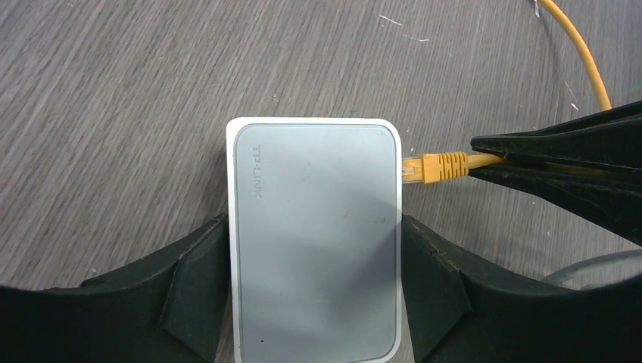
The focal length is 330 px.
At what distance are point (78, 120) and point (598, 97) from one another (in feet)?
1.15

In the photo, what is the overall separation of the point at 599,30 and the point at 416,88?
0.720ft

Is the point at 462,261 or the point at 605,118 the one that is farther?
the point at 605,118

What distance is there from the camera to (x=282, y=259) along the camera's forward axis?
0.12 meters

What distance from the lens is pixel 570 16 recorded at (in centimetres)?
27.7

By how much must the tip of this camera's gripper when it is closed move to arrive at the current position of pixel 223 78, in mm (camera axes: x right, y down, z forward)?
(-46, -71, 14)

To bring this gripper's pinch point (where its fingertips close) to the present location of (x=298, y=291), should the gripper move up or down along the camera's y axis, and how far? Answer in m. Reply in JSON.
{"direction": "down", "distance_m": 0.023}

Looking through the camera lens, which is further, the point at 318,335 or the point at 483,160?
the point at 483,160

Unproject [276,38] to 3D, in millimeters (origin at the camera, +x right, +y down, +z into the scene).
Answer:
(-24, -80, 178)

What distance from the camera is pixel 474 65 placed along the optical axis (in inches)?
8.94

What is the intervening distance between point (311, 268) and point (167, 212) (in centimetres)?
7.0

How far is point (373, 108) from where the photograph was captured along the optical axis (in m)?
0.19

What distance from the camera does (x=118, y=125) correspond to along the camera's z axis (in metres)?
0.14

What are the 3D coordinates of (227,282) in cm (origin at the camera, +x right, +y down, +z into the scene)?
(-3.7, 4.0, 13.1)

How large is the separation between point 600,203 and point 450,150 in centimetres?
10.3

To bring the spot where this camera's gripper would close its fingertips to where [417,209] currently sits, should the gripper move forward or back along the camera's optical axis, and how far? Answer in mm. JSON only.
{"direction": "forward", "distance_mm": 41}

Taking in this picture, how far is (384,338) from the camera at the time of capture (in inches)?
5.21

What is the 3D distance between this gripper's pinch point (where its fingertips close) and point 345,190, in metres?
0.03

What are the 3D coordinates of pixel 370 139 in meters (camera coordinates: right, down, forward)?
(0.020, -0.018, 0.130)

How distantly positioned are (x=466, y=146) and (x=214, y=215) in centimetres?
16.1

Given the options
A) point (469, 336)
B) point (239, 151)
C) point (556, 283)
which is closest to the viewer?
point (469, 336)

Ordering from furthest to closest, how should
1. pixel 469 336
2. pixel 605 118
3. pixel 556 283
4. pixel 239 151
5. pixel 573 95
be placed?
pixel 573 95 → pixel 556 283 → pixel 605 118 → pixel 239 151 → pixel 469 336

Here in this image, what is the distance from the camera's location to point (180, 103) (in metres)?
0.15

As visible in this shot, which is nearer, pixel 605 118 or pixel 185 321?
pixel 185 321

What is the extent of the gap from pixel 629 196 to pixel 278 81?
15.1 centimetres

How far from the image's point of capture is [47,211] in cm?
12.9

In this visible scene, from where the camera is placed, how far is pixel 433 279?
0.10m
